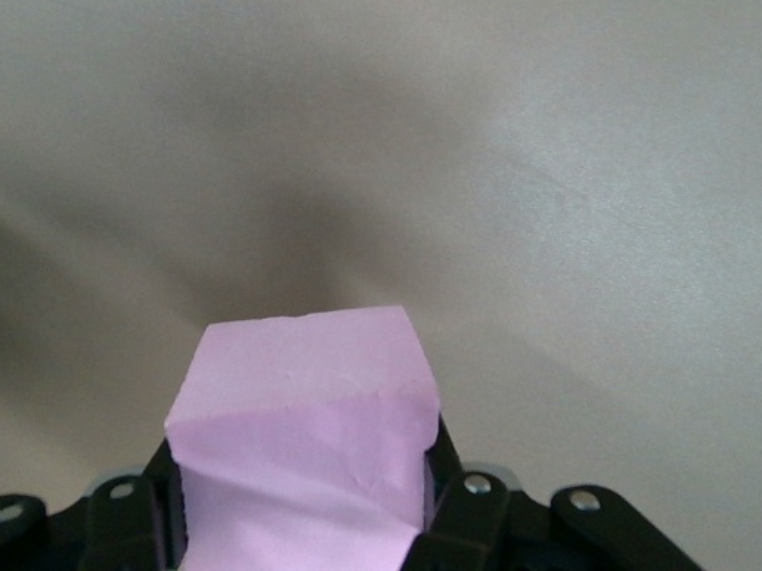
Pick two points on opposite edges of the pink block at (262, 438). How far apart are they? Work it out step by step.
True size ~ 6.0 cm
Endpoints: (167, 438), (434, 438)
Size in pixels = 434 - 167 = 267 px
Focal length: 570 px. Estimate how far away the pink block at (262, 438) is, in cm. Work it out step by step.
Distance = focal length * true size / size in pixels = 570 * 6.0 / 267 = 12.8 cm
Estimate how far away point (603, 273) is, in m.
0.25
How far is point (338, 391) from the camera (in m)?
0.12
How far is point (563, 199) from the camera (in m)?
0.25
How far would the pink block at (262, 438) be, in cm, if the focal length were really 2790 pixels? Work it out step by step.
Distance = focal length * true size / size in pixels = 2790 * 6.0 / 267 = 62.7 cm
